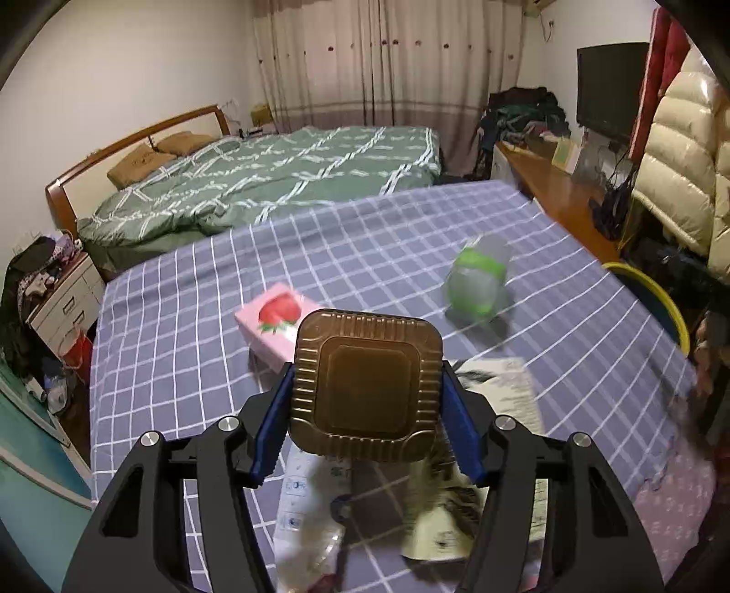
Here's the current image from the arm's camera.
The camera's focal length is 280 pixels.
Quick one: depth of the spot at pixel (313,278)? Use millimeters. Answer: roughly 286 mm
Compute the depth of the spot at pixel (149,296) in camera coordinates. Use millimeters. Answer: roughly 272 mm
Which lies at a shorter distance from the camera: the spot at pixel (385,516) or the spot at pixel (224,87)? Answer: the spot at pixel (385,516)
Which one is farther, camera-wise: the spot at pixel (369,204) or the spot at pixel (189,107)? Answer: the spot at pixel (189,107)
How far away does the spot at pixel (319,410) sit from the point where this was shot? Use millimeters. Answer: roughly 98 mm
